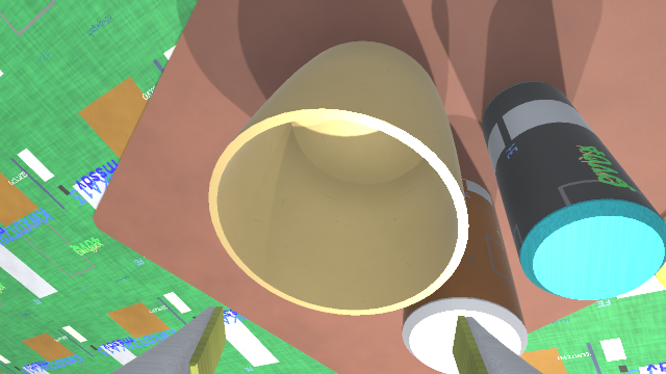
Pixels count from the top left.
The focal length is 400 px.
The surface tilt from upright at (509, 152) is 0 deg.
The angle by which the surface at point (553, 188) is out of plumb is 0 deg.
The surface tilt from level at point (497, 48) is 0 deg.
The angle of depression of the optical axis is 54 deg.
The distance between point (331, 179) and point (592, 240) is 186 mm.
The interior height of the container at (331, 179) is 116 mm.
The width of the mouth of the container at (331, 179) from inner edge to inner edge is 112 mm.
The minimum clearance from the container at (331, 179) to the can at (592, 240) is 20 mm.
